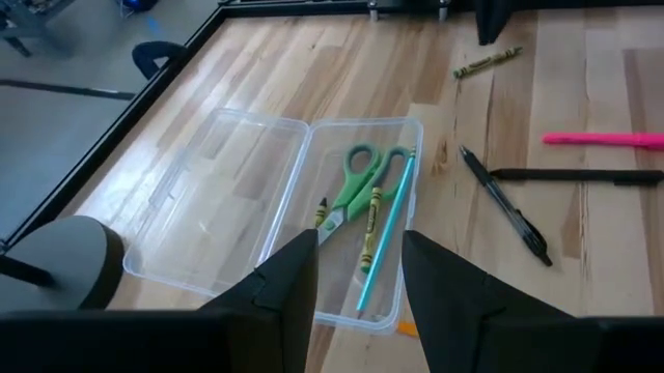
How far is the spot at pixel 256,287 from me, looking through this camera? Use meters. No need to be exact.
0.07 m
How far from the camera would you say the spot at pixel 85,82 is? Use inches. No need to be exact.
100 in
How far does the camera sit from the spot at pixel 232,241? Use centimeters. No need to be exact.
36 cm
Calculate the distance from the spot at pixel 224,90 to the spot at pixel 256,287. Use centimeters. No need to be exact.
51 cm
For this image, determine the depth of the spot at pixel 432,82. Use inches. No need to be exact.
17 in
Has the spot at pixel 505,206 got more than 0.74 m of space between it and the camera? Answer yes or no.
no
